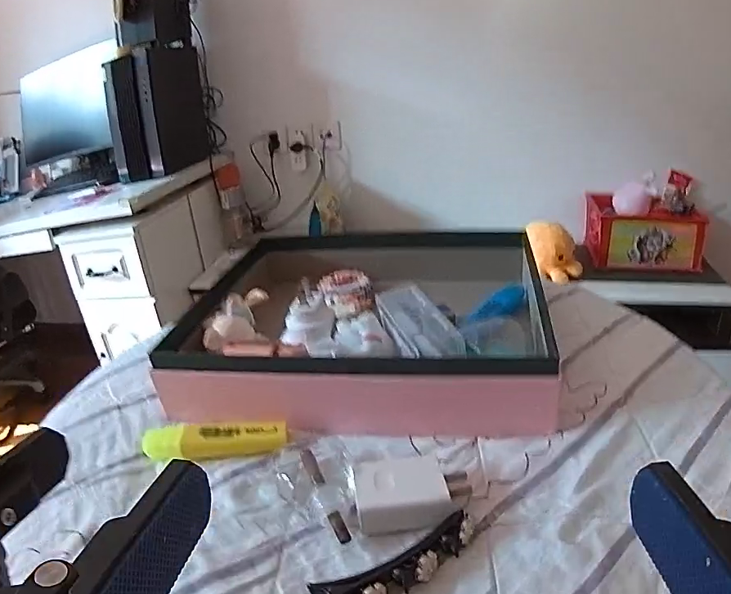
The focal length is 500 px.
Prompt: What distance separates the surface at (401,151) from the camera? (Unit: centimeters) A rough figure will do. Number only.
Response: 144

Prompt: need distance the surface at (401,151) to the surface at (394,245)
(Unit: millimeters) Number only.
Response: 1004

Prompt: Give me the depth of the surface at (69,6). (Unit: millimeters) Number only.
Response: 1424

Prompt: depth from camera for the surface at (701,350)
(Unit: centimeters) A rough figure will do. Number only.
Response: 107

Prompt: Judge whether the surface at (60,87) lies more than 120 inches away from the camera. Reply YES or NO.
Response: NO

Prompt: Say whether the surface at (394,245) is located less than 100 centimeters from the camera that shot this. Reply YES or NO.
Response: YES

